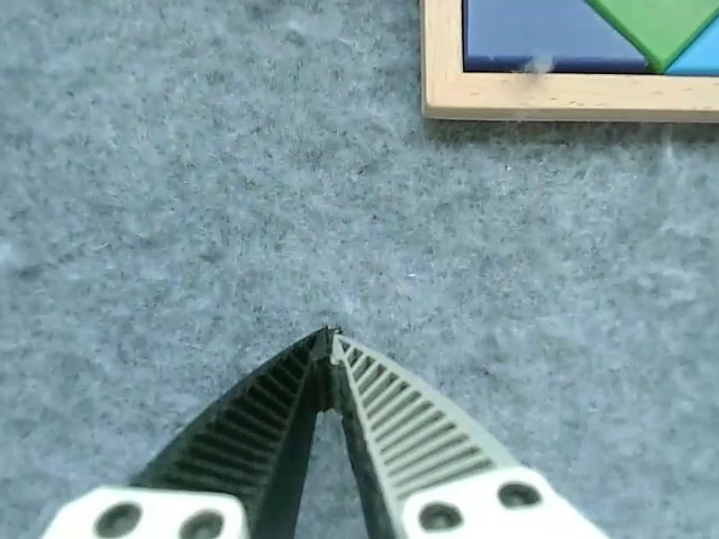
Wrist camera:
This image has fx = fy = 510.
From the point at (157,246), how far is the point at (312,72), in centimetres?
about 6.3 centimetres

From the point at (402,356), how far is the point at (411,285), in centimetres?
about 1.9 centimetres

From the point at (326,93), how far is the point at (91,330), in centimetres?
about 8.9 centimetres

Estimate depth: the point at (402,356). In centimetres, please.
about 13.3 centimetres

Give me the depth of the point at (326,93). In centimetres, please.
about 13.9 centimetres

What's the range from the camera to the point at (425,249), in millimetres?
about 136 millimetres

